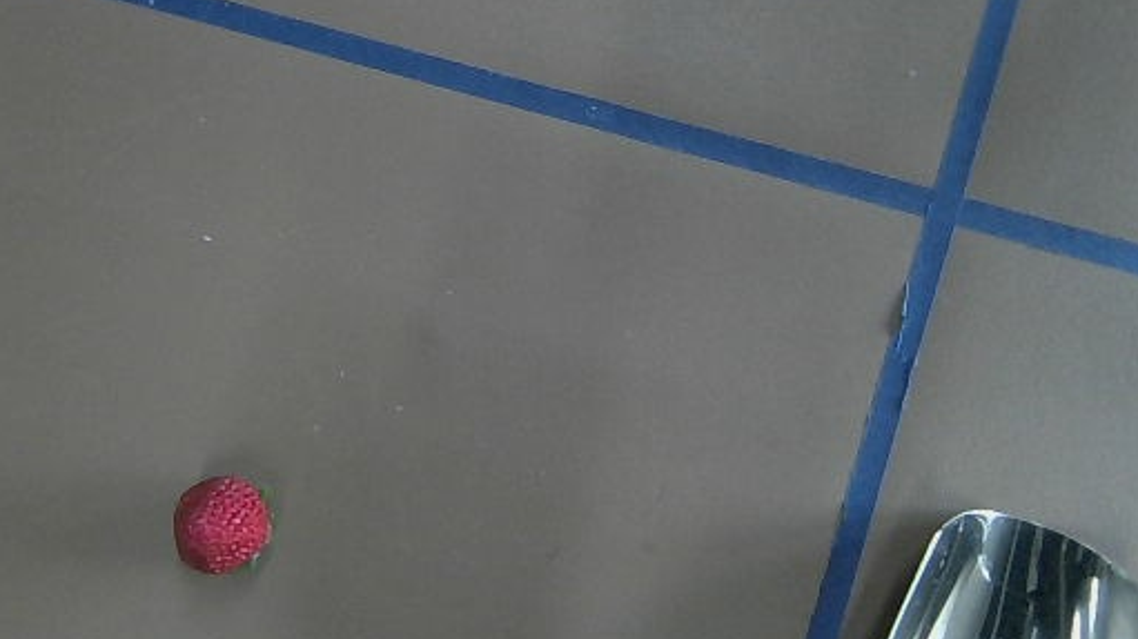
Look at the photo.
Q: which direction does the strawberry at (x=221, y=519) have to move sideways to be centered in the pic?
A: Right
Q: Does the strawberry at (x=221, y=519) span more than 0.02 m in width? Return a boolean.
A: True
